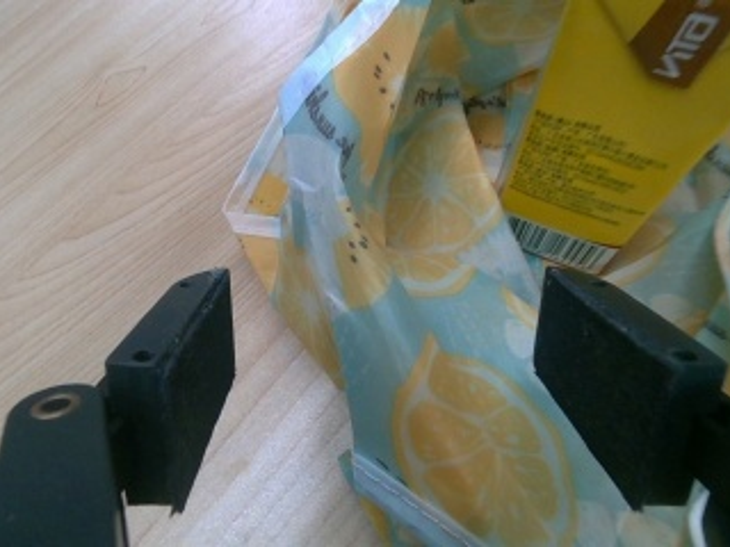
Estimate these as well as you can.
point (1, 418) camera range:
0.175 metres
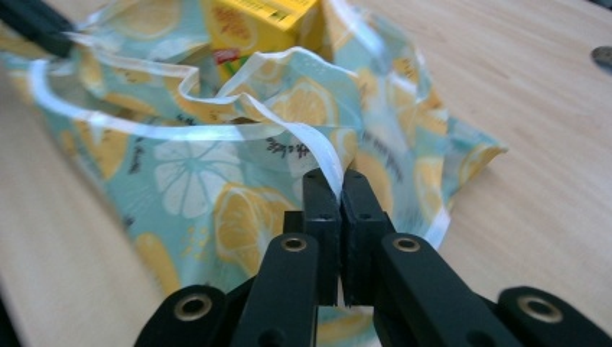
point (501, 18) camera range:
0.347 metres
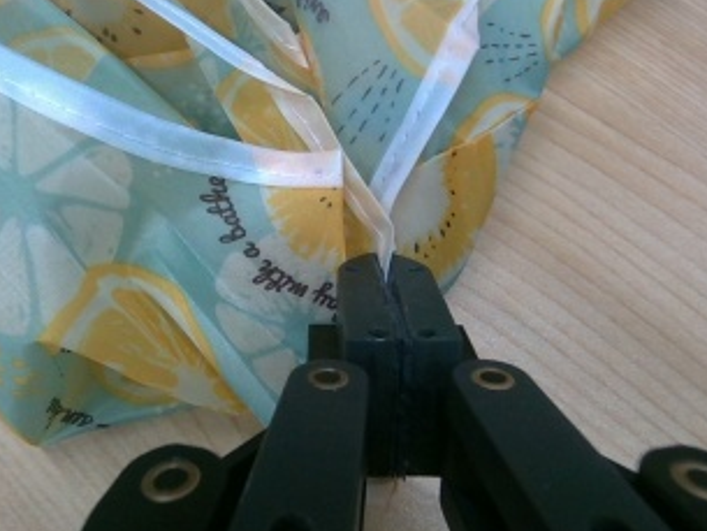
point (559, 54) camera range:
0.148 metres
